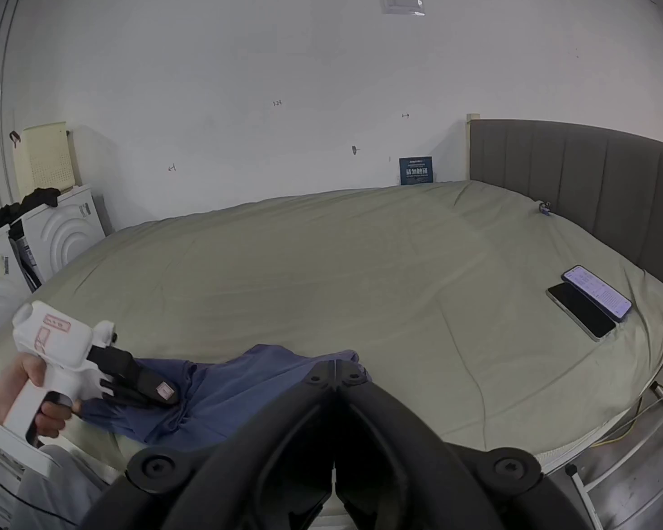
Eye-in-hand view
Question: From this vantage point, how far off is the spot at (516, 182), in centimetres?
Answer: 75.0 centimetres

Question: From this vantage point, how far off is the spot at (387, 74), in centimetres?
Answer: 98.7 centimetres

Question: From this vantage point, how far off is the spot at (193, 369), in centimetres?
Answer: 27.9 centimetres

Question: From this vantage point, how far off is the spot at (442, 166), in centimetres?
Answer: 120.4 centimetres

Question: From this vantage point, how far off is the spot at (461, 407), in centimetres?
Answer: 23.8 centimetres

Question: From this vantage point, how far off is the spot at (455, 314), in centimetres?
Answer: 37.2 centimetres

